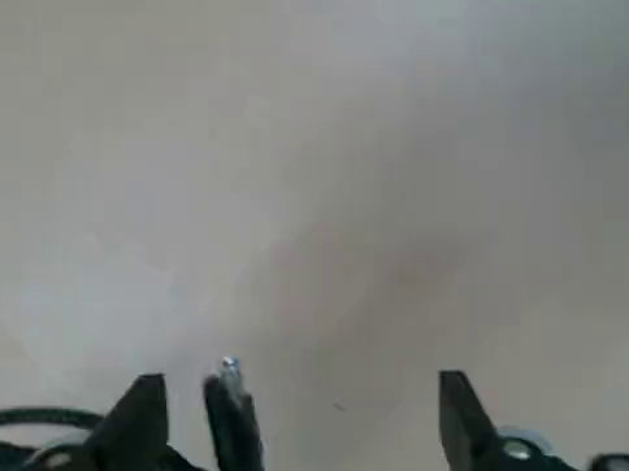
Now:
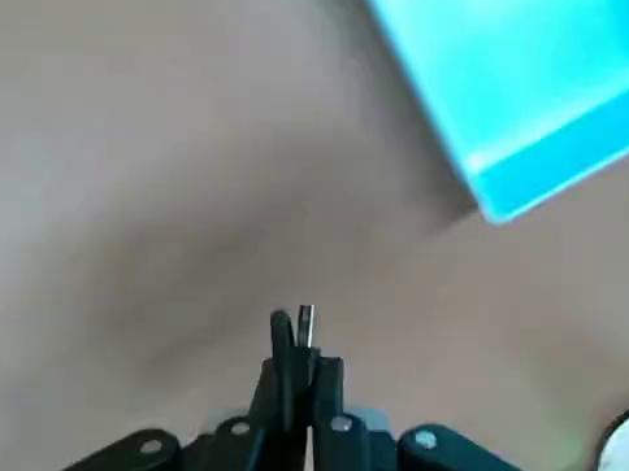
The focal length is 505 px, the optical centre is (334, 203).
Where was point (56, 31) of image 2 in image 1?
out of view
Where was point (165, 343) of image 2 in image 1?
[361, 263]
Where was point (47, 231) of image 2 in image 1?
[191, 125]
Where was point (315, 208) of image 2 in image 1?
[551, 17]
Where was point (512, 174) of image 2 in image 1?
out of view
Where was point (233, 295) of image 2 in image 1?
[447, 175]
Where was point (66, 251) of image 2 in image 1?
[218, 148]
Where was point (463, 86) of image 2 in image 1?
out of view
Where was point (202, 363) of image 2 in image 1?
[416, 288]
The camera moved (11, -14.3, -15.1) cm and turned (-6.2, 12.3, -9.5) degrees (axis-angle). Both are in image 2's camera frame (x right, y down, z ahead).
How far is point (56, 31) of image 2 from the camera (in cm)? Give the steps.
Match in image 1: out of view, so can't triangulate
Estimated depth ≈ 43.3 cm
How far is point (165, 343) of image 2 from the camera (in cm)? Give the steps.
Match in image 1: (361, 263)
Lens distortion: small
With the camera's turn undone = (361, 263) rotated by (6.2, -12.3, 9.5) degrees = (247, 203)
Parallax in y = 203 - 343 = -140 px
Pixels from centre = 203 - 203 = 0 px
Depth = (focal length * move down - pixels from centre * move ahead) / parallax = (505 * (-14.3) - 0 * (-15.1)) / (-140) = (-7221.5 - 0) / (-140) = -7221.5 / (-140) = 51.6 cm
